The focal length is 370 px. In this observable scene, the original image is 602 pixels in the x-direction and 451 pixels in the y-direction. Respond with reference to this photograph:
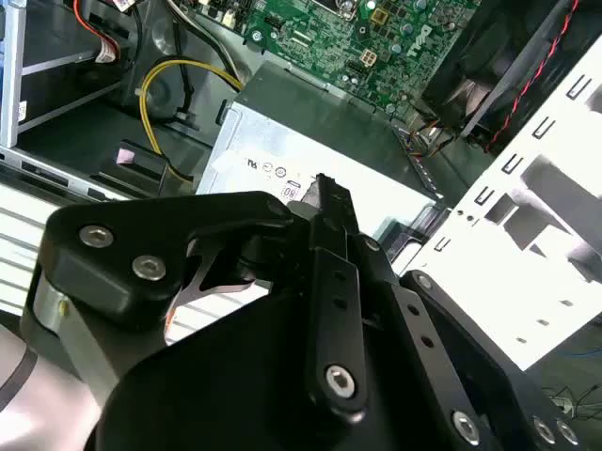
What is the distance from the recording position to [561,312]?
1.578 ft

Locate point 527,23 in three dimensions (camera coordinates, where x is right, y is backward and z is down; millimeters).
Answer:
(122, -197, -106)

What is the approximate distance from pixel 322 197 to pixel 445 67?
0.603 ft

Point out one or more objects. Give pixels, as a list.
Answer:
- case fan (508, 56)

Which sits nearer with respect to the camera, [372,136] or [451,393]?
[451,393]

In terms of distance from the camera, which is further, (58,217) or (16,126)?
(16,126)

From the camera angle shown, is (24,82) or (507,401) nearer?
(507,401)

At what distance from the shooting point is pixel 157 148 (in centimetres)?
28.4

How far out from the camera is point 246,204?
0.114m

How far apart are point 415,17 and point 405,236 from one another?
19.0 cm

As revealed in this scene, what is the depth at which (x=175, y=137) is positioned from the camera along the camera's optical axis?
356 millimetres

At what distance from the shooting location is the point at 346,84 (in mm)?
327

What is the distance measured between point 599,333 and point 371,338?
2.096 meters

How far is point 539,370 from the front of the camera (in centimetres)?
180.0

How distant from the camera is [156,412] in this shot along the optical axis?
0.180ft

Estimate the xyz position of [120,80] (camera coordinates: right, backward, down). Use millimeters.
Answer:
(-161, -333, -128)

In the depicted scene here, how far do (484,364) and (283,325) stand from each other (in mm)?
54

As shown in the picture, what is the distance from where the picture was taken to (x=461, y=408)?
6.9 cm
